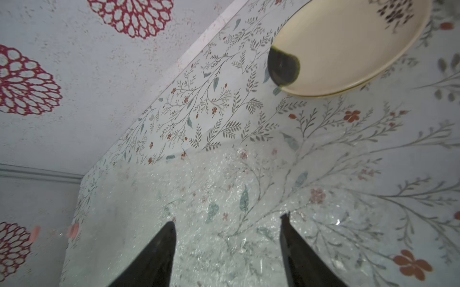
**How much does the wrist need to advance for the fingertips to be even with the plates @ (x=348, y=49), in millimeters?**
161 mm.

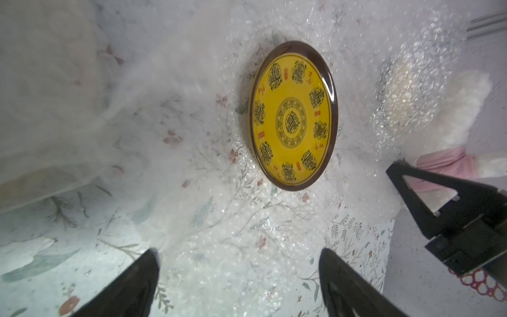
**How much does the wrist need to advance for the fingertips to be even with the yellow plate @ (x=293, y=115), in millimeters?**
141 mm.

